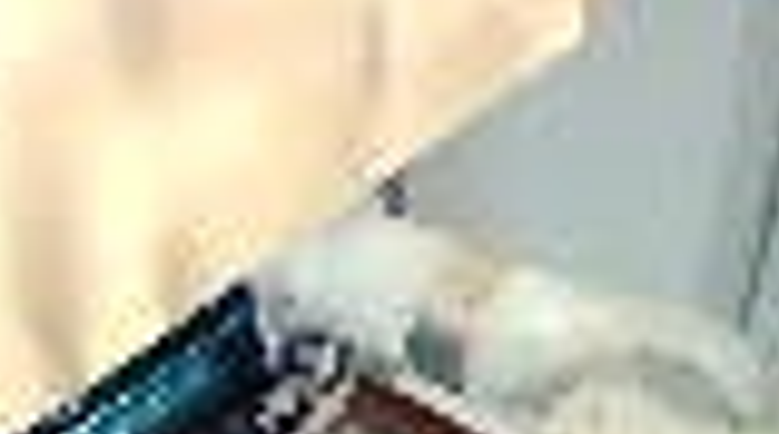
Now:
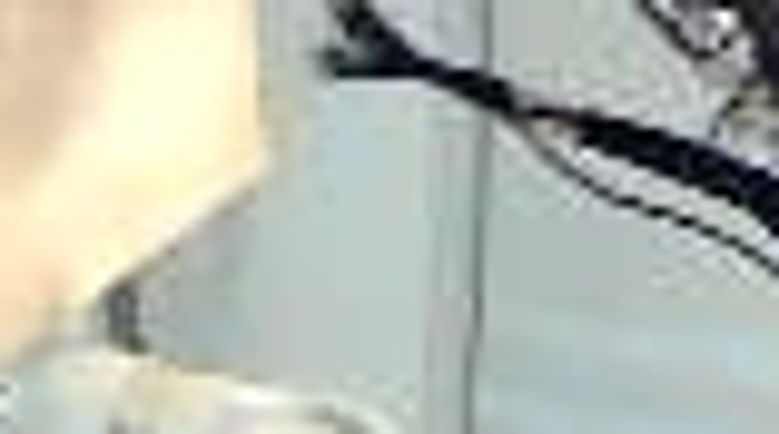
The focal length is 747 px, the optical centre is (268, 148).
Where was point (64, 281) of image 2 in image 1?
[378, 146]
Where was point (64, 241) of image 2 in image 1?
[379, 103]
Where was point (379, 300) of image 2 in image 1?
[668, 195]
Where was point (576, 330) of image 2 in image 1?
out of view
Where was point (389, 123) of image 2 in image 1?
[705, 0]
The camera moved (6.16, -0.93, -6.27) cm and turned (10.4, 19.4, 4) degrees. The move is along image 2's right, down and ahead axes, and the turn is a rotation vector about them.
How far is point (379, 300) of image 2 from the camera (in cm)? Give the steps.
In image 1: (668, 195)
Lens distortion: too large to triangulate
Depth ≈ 139.3 cm
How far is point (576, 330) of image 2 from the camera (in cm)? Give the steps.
In image 1: out of view, so can't triangulate
Depth ≈ 122.1 cm
